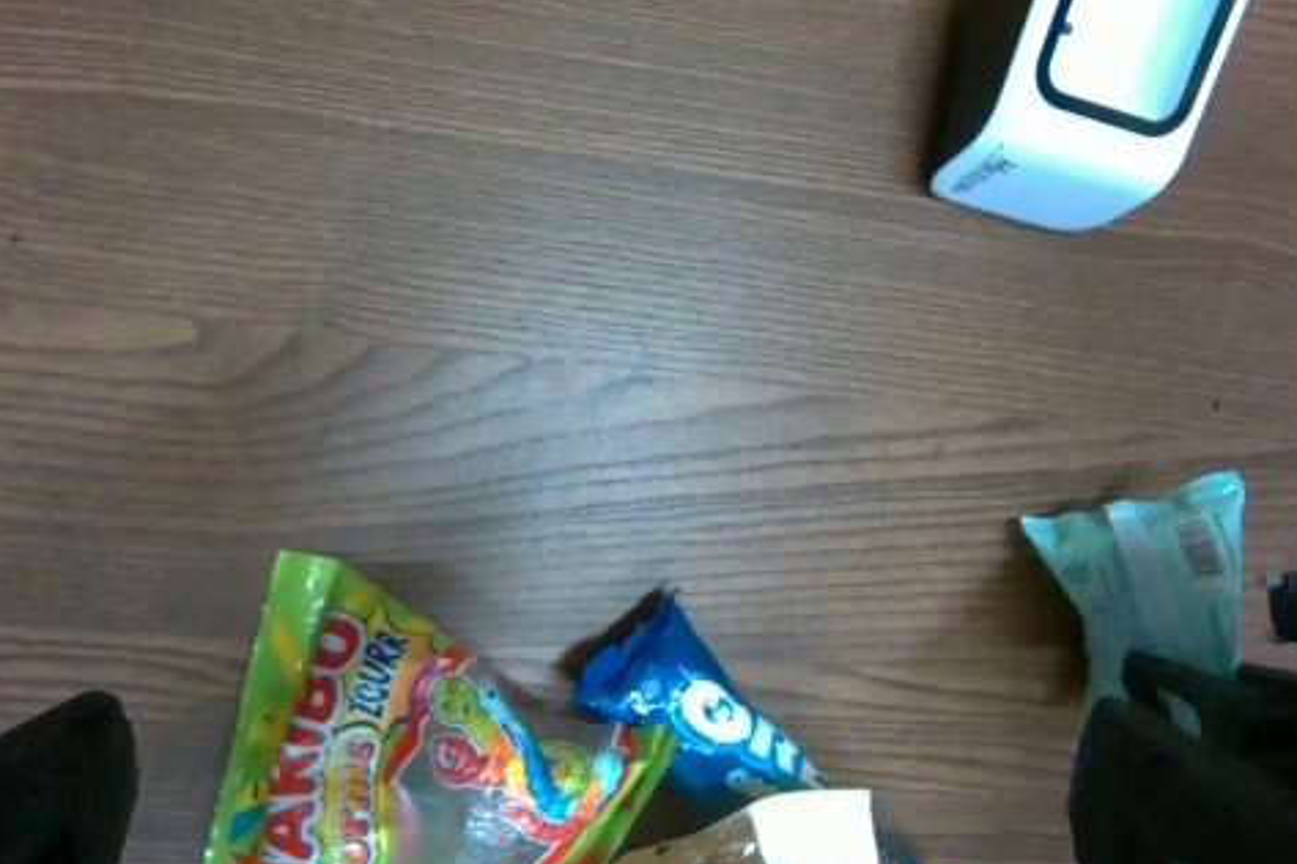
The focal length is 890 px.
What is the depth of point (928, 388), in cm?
41.1
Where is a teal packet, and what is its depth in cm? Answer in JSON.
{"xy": [1144, 555], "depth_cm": 37.9}
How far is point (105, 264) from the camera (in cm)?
34.8
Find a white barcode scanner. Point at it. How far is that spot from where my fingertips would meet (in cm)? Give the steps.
Where the fingertips would meet: at (582, 746), depth ≈ 9.5 cm
White barcode scanner: at (1100, 17), depth ≈ 34.9 cm
Forward = object depth - fingertip depth = 34.9 - 9.5 = 25.4 cm
Right of the fingertips ≈ 20.2 cm
Down from the fingertips ≈ -19.7 cm
Straight-line distance = sqrt(forward^2 + right^2 + down^2) = sqrt(25.4^2 + 20.2^2 + (-19.7)^2) = 38.0 cm
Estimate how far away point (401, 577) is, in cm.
36.4
